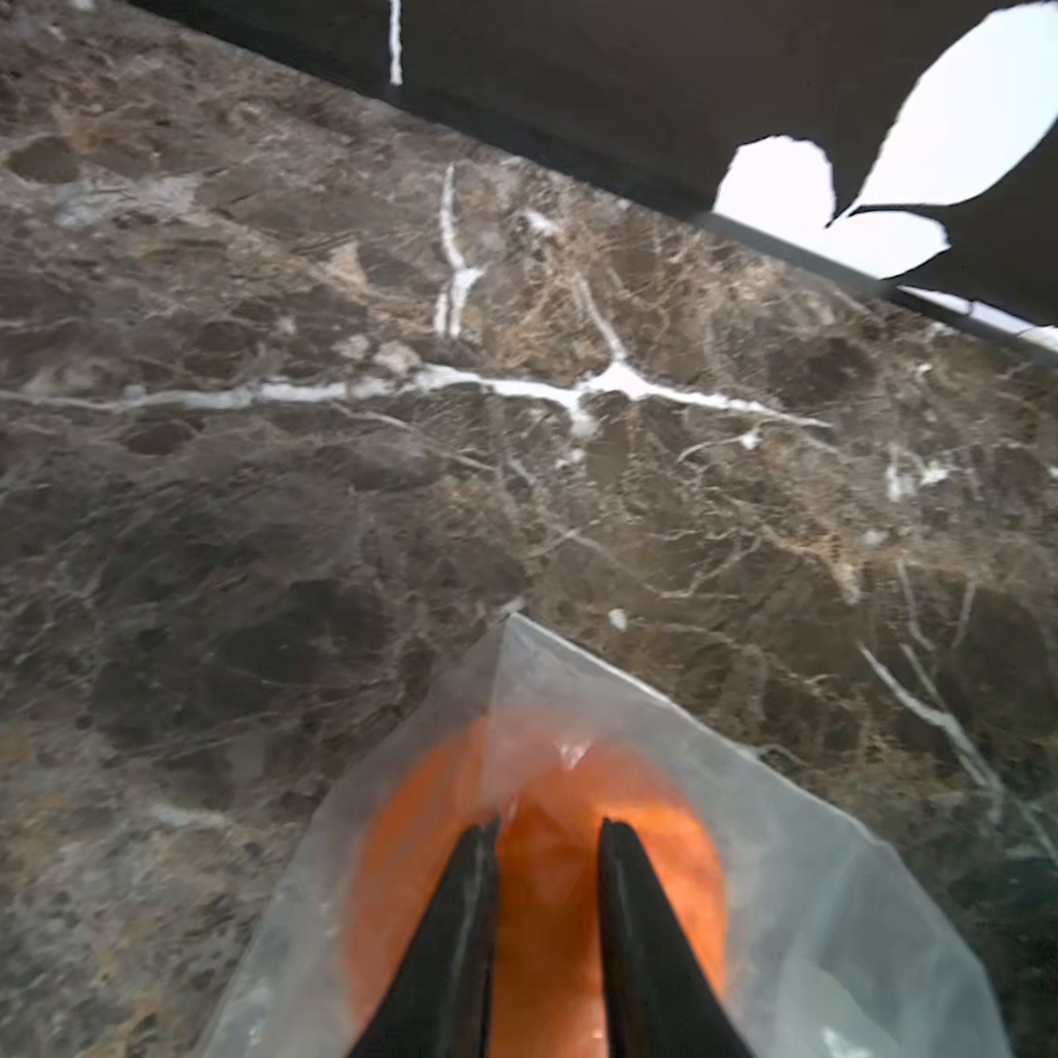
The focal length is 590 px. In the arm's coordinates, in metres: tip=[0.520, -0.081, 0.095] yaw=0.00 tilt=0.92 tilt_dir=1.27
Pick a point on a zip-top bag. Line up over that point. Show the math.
Zip-top bag: pixel (851, 916)
Going straight down, the gripper lands at: (438, 820)
Gap right in the picture ≈ 0.138 m
Gap up in the picture ≈ -0.029 m
Picture right, in the arm's axes = (cos(yaw), sin(yaw)) = (cos(0.00), sin(0.00)) = (1.000, 0.000)
Picture up, in the arm's axes = (-sin(yaw), cos(yaw)) = (0.000, 1.000)
Move = gap right × picture right + gap up × picture up = 0.138 × (1.000, 0.000) + (-0.029) × (0.000, 1.000) = (0.138, -0.029) m
Goal = tip + move = (0.520, -0.081) + (0.138, -0.029) = (0.658, -0.110) m
Distance to move = √(0.138² + (-0.029)²) = 0.141 m
Lined up before the move (within 0.02 m)? 0.141 ≥ 0.02, so no
